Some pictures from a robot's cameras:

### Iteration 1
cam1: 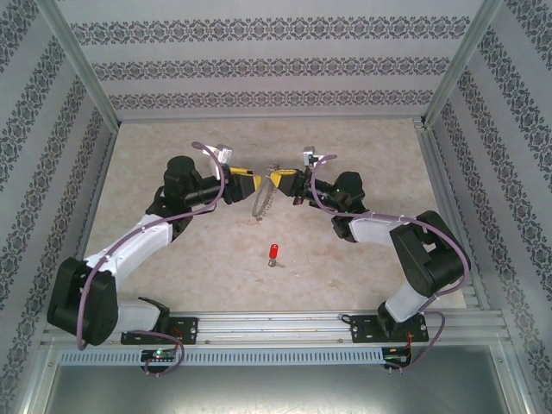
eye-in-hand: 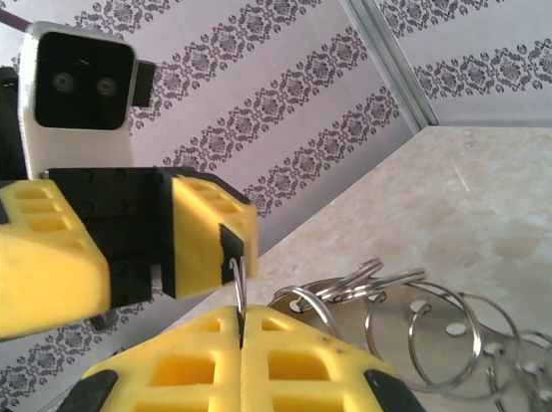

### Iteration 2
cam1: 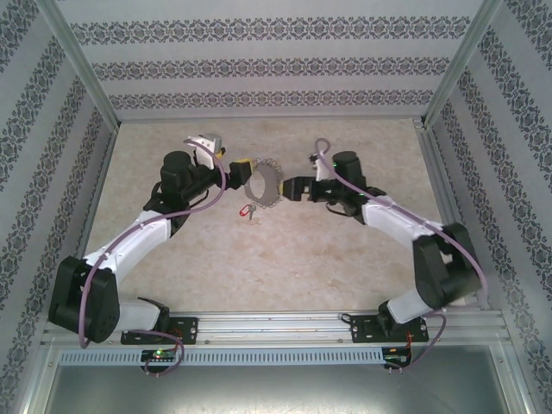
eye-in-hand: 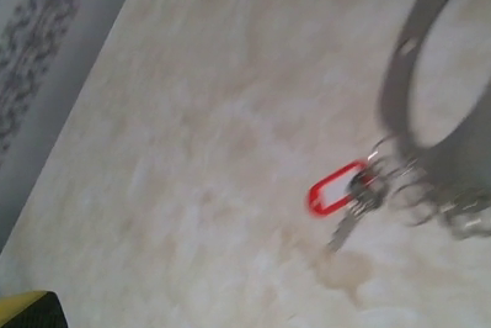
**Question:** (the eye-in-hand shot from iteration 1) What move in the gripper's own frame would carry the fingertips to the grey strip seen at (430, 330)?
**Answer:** right 175 millimetres, down 208 millimetres, forward 192 millimetres

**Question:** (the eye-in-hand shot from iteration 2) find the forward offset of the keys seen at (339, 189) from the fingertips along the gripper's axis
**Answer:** approx. 185 millimetres

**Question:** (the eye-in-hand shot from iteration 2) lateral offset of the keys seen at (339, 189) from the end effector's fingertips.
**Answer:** right 25 millimetres

